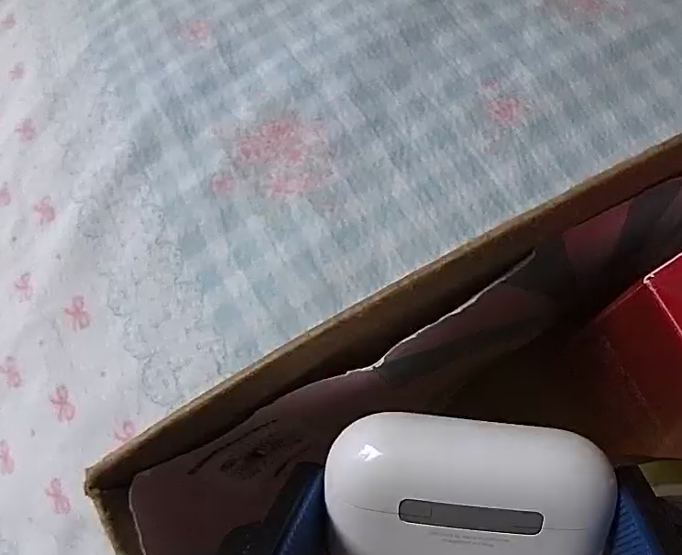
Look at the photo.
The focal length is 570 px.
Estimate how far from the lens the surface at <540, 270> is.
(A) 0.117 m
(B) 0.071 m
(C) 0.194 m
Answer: (A)
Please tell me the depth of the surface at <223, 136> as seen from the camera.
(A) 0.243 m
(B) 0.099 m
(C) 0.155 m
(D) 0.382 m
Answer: (A)
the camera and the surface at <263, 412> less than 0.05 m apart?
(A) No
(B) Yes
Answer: (A)
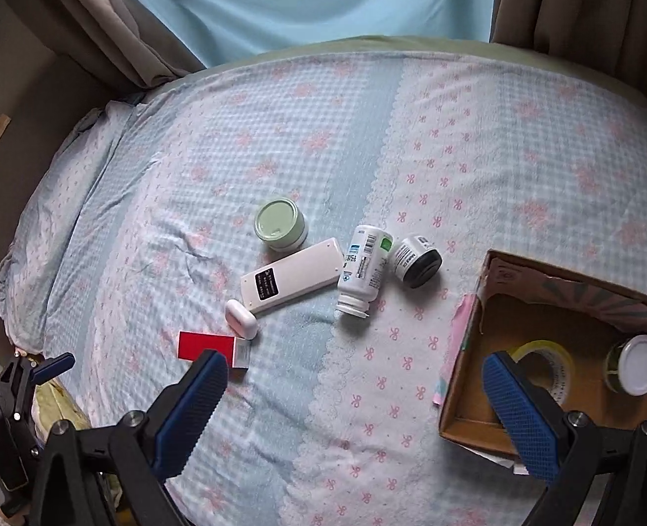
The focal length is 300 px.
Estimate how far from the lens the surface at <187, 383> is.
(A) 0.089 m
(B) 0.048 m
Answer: (A)
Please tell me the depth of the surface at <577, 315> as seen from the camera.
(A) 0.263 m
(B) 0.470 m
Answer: (A)
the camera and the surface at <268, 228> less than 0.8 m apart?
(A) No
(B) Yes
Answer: (B)
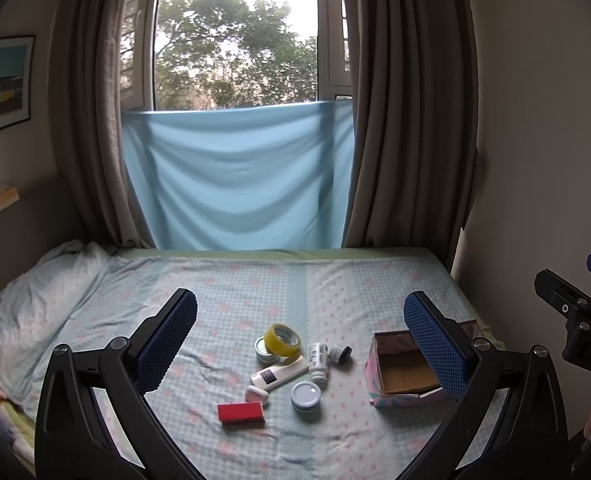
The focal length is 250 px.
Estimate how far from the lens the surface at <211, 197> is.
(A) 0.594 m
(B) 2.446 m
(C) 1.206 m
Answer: (C)
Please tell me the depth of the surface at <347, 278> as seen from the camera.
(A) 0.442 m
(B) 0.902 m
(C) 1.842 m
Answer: (B)
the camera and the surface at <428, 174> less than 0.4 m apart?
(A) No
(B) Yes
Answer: (A)
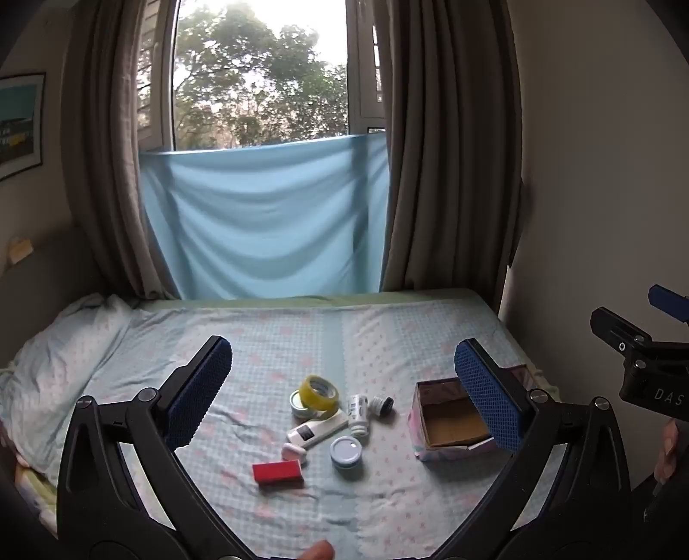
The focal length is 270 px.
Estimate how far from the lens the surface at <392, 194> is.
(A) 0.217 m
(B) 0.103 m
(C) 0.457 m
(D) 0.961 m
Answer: (D)
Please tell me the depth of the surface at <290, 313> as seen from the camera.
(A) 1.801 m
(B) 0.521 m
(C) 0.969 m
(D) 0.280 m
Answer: (C)
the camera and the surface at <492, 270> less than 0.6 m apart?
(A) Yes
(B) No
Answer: (B)
